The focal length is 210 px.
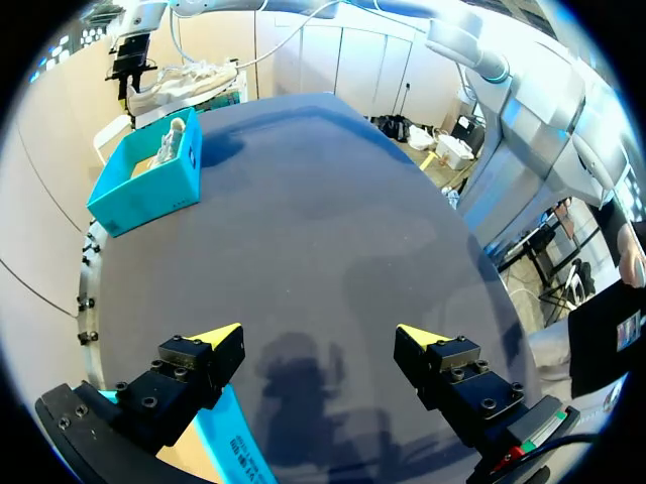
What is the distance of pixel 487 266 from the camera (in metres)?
0.42

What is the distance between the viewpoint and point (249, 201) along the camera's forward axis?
0.47 m

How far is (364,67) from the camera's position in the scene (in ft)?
5.27

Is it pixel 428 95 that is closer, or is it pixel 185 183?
pixel 185 183

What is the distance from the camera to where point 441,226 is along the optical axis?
474 mm

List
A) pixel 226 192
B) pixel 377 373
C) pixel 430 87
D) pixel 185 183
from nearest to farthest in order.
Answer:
pixel 377 373, pixel 185 183, pixel 226 192, pixel 430 87

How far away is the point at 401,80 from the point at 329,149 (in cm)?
216.0

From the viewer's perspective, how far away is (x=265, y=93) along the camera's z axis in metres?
1.75

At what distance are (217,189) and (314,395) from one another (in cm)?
50.0

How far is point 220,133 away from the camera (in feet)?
2.08

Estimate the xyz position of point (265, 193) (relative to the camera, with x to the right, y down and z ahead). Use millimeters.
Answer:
(-130, -128, 483)

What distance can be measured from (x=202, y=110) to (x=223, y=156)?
1.39 metres

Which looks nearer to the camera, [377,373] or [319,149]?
[377,373]

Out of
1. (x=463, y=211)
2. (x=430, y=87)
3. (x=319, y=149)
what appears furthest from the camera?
(x=430, y=87)

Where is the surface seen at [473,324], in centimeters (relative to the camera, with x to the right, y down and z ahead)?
(32.3, 16.3, 34.4)

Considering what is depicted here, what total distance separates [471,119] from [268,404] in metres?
3.03

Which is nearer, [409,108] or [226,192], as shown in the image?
[226,192]

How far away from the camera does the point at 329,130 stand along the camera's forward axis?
667 mm

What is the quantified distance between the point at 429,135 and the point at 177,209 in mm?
2597

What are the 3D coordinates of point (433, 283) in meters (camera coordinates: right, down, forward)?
(0.230, 0.075, 0.390)

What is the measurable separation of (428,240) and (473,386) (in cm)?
45.0

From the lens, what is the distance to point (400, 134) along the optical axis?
209.0cm

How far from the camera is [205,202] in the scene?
45.8cm
